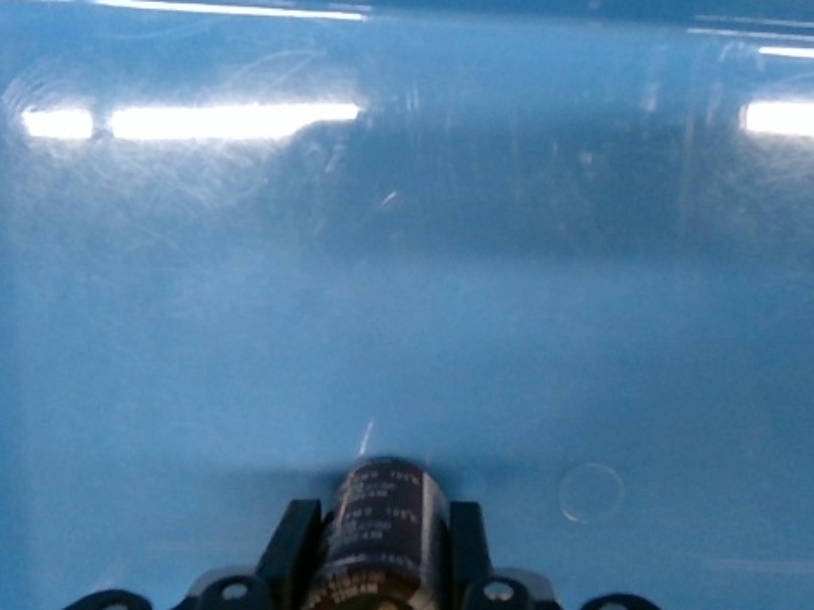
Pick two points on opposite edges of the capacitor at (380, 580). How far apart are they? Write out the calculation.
Actual size: about 2.6 cm
Endpoints: (311, 580), (447, 580)
Size in the image = 447 - 311 = 136 px
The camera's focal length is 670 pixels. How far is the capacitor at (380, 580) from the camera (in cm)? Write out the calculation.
Distance from the camera = focal length * actual size / size in the image = 670 * 2.6 / 136 = 12.8 cm
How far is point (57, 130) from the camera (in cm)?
14.8
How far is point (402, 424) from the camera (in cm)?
16.3
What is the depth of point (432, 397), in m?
0.16
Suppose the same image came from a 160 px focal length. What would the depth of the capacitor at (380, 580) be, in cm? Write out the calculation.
Distance from the camera = focal length * actual size / size in the image = 160 * 2.6 / 136 = 3.1 cm
